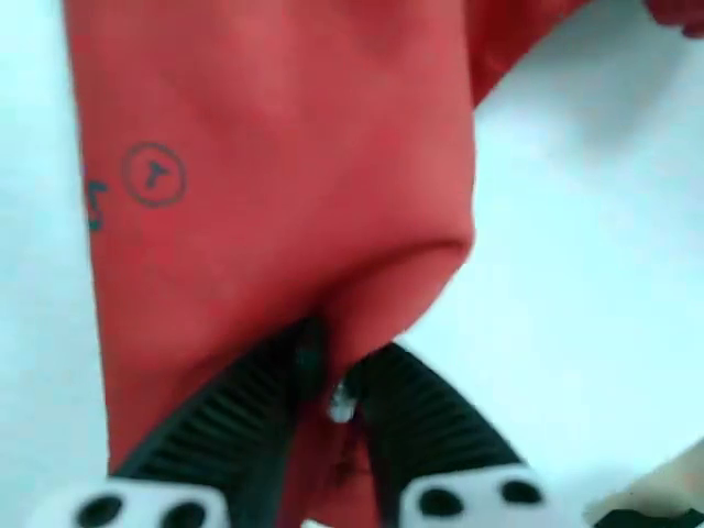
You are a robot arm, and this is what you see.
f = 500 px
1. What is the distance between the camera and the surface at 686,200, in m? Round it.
It's 0.12 m away.
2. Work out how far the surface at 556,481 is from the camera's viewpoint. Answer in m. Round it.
It's 0.17 m away.
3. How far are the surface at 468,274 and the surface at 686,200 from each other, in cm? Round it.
5 cm or so.
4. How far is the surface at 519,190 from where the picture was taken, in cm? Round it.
I'd estimate 12 cm.
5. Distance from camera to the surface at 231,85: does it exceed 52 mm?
Yes
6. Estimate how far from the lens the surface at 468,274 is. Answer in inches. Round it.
Depth: 5 in.
